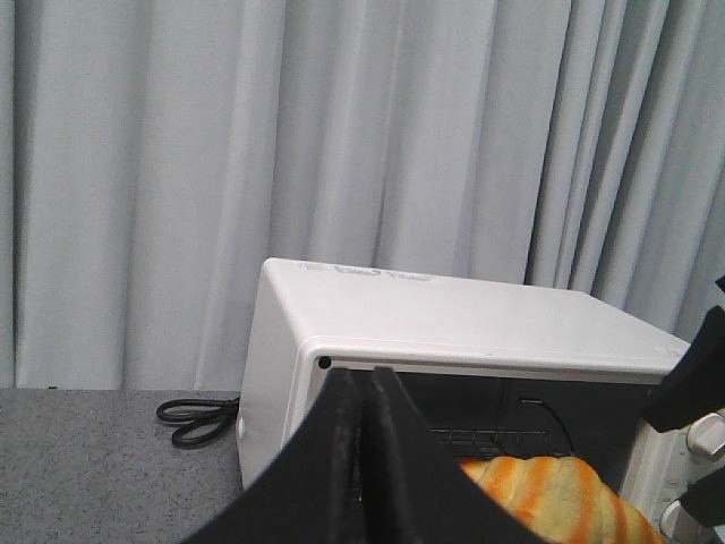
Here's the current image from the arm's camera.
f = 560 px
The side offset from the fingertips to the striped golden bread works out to 13.0 centimetres to the right.
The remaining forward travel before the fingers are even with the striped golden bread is 19.1 centimetres.
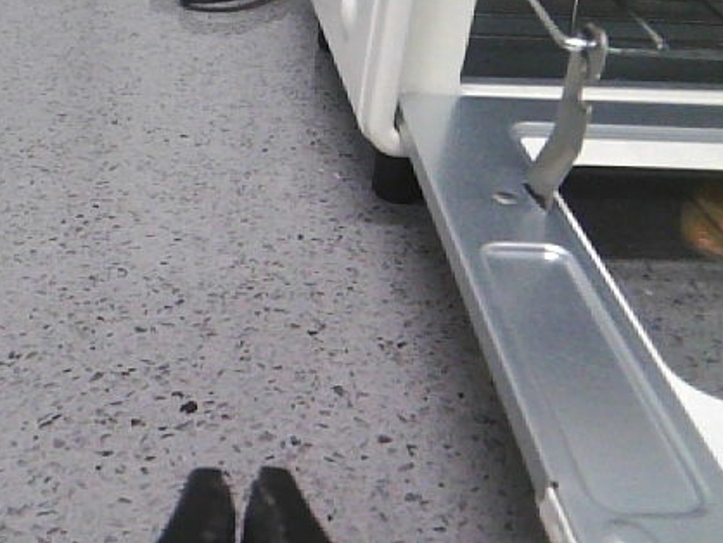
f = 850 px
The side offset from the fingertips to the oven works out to 7.6 centimetres to the right.
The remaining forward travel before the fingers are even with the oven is 9.6 centimetres.
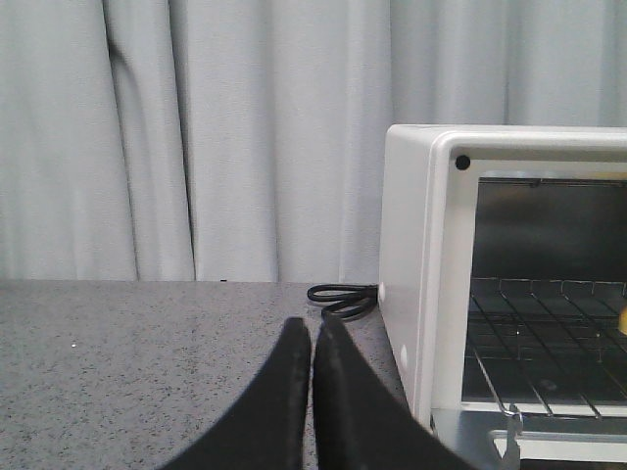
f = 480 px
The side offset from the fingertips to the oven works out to 8.9 centimetres to the right.
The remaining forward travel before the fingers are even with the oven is 14.7 centimetres.
